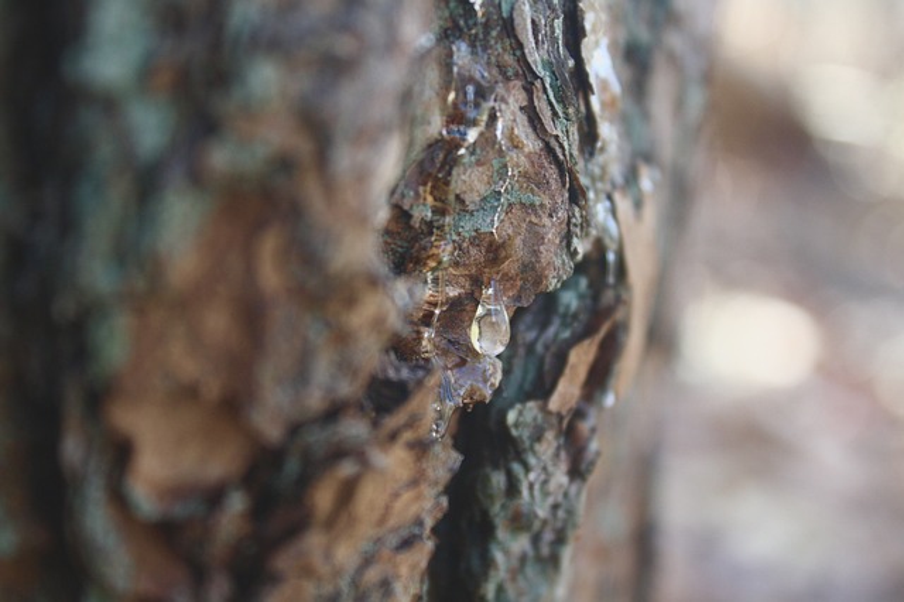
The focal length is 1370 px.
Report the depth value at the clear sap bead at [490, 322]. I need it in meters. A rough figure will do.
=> 0.24
